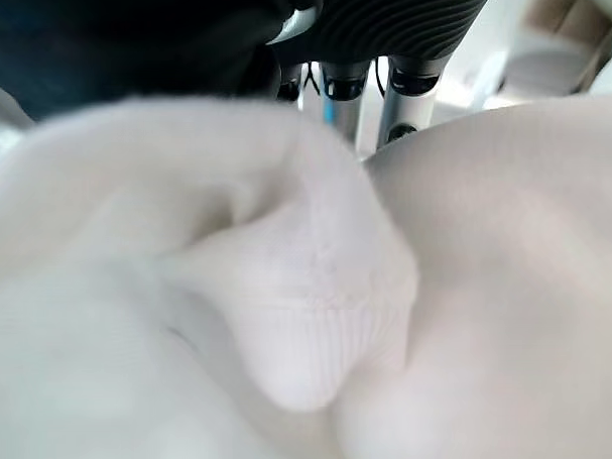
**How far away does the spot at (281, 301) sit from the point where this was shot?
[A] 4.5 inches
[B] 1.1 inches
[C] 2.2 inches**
C

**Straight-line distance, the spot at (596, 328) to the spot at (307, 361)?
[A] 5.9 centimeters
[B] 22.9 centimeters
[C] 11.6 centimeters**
A

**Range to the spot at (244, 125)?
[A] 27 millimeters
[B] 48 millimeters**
B

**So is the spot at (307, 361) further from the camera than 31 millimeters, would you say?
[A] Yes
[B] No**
A

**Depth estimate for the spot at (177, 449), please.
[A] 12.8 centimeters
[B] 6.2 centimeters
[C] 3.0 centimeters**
B

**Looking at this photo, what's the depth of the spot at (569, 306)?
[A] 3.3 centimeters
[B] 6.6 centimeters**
B

